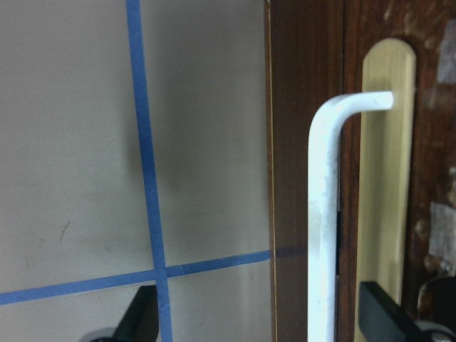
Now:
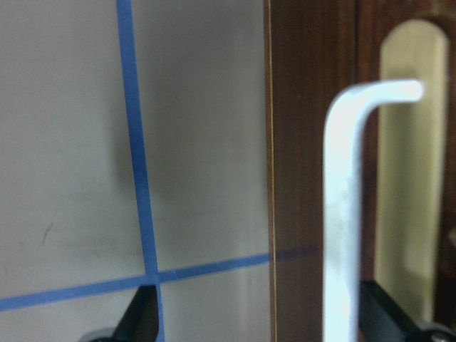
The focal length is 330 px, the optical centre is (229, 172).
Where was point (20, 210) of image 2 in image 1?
[40, 209]
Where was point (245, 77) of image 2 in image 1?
[247, 85]
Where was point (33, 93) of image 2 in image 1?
[52, 102]
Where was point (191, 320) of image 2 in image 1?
[196, 313]
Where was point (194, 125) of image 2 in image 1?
[199, 130]
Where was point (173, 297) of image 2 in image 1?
[180, 291]
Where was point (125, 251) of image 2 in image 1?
[135, 248]
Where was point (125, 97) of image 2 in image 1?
[135, 105]
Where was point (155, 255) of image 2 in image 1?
[163, 251]
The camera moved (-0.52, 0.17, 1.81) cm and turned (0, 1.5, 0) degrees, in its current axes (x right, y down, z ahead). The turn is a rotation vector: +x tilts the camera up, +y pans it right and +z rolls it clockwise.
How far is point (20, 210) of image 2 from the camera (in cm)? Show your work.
Same point in image 1: (40, 209)
Lens distortion: small
Without the rotation = (40, 209) rotated by (0, -1.5, 0) degrees = (28, 210)
Shift in x = 28 - 20 = 8 px, too small to triangulate
Estimated depth ≈ 23.4 cm
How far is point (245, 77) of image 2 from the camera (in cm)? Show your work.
Same point in image 1: (247, 85)
Lens distortion: small
Without the rotation = (247, 85) rotated by (0, -1.5, 0) degrees = (238, 85)
Shift in y = 85 - 77 = 8 px, too small to triangulate
Estimated depth ≈ 26.0 cm
